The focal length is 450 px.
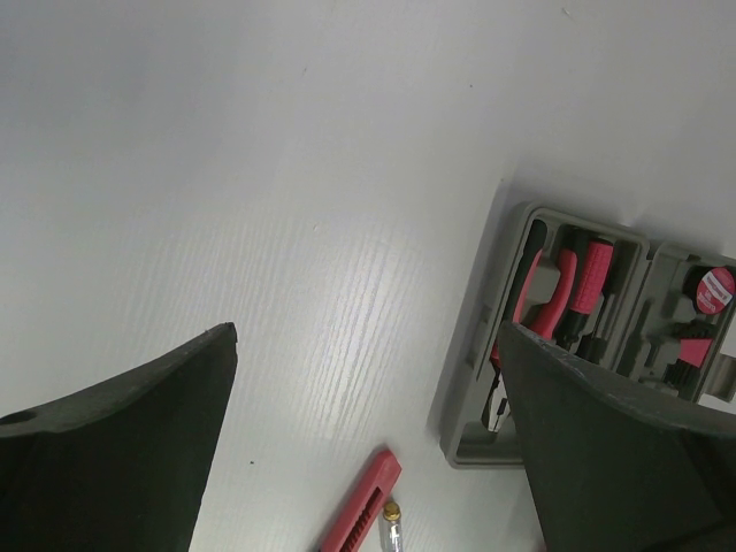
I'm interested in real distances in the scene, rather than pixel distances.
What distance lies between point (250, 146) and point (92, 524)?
0.697ft

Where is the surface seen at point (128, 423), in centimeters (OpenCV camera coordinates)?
(-4.6, 2.6, 8.2)

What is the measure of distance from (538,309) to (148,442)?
0.955 feet

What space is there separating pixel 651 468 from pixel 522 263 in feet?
0.807

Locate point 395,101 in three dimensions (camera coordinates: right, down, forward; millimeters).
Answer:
(13, -109, 267)

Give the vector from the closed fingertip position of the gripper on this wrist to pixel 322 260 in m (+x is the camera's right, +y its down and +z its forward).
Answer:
(-0.030, -0.031, 0.129)

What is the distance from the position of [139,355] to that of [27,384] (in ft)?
0.197

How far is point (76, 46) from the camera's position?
21.2cm

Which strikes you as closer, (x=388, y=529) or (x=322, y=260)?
(x=322, y=260)

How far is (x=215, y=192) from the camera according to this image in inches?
9.79

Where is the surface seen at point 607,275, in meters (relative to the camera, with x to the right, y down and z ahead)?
(0.180, -0.005, 0.338)

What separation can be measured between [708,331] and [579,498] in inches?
15.27

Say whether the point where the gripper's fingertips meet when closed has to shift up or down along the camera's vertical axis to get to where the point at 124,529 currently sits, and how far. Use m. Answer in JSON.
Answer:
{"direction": "down", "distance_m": 0.028}

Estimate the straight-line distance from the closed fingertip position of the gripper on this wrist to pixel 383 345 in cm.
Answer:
16.0

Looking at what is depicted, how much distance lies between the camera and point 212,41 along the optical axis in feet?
0.753

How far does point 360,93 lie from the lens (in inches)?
10.23

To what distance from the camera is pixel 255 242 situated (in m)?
0.263

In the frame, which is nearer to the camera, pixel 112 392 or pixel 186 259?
pixel 112 392

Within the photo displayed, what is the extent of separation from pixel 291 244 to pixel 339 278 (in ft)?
0.125

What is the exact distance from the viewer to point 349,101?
10.20 inches

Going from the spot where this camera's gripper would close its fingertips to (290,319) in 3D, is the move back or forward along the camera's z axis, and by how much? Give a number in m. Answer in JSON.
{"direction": "forward", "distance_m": 0.132}

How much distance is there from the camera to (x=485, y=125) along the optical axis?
28.9 cm

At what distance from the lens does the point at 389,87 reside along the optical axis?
0.866 feet

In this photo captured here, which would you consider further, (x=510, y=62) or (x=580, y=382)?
(x=510, y=62)

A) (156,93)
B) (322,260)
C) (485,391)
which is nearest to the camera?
(156,93)

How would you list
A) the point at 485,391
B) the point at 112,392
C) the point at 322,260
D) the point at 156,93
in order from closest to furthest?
the point at 112,392 < the point at 156,93 < the point at 322,260 < the point at 485,391

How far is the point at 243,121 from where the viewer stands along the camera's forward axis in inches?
9.61
